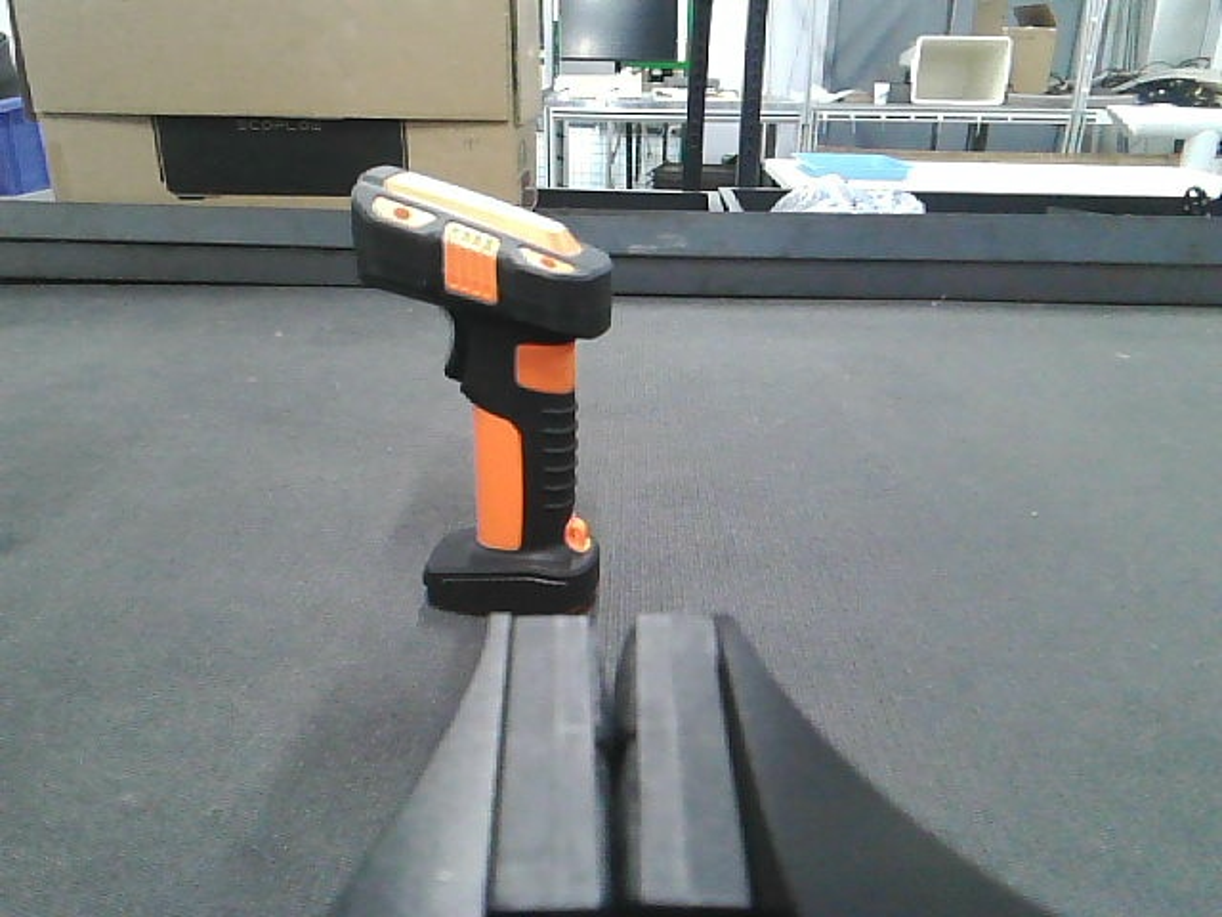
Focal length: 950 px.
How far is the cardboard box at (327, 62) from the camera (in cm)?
91.7
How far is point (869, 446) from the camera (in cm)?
60.3
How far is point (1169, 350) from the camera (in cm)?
78.5
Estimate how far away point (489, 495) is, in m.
0.41
